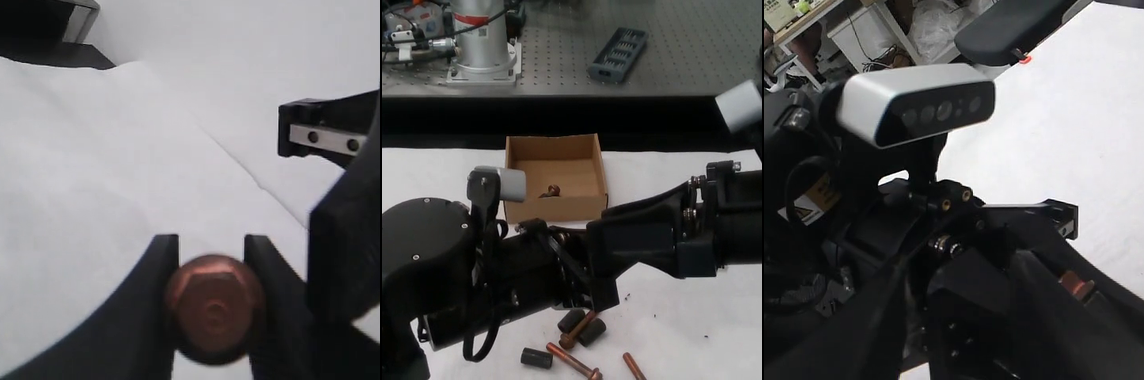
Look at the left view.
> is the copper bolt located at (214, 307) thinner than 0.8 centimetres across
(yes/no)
No
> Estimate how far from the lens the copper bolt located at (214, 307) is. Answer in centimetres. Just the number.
8.9
